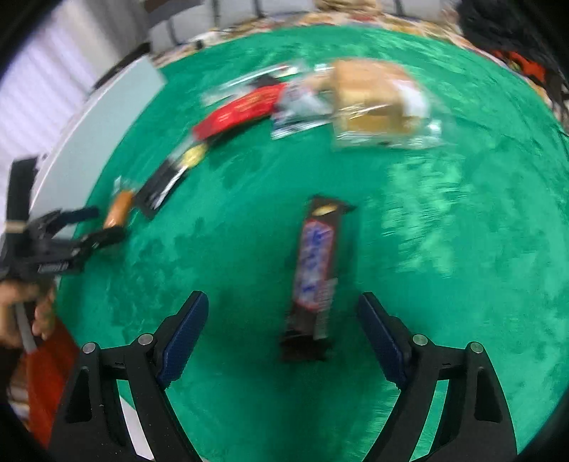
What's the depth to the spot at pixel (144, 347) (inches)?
2.5 in
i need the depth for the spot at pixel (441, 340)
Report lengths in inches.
3.8 in
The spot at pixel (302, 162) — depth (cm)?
16.8 cm
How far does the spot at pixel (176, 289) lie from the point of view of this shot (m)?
0.154 m
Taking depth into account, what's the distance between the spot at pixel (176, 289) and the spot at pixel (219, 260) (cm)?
4.5 cm
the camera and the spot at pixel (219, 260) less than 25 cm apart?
Yes
